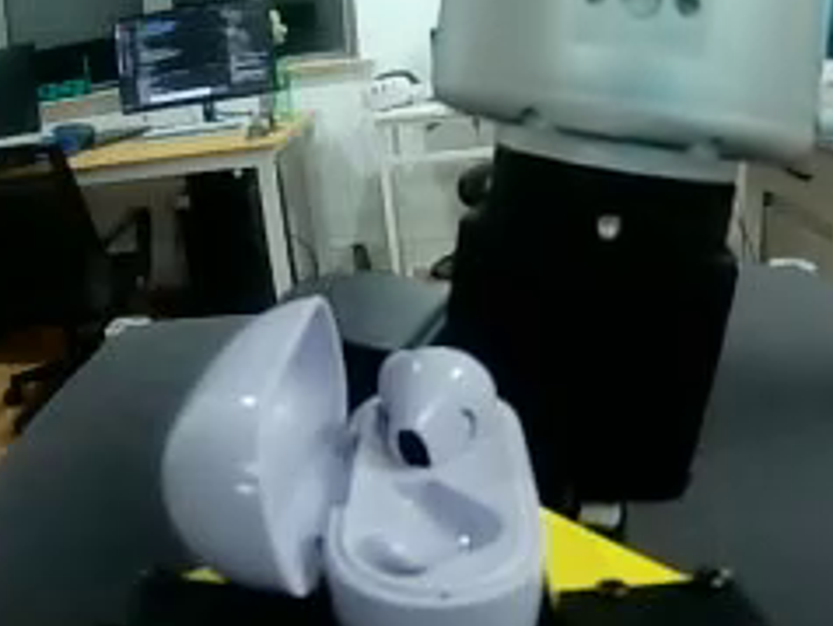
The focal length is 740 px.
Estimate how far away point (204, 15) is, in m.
2.344
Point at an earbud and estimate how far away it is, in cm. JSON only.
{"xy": [435, 393], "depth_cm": 9.6}
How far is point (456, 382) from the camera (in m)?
0.097
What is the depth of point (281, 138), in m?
2.124
